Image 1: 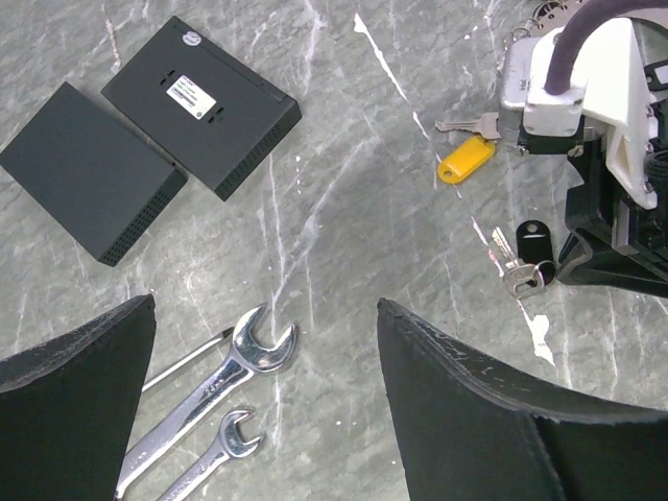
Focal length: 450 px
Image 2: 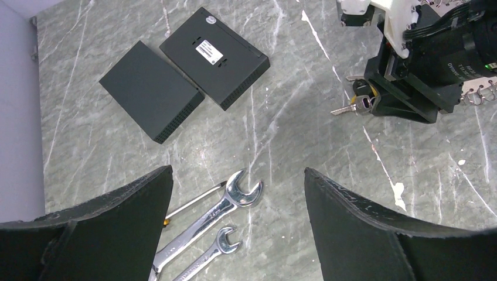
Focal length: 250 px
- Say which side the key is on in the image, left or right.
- right
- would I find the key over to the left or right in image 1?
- right
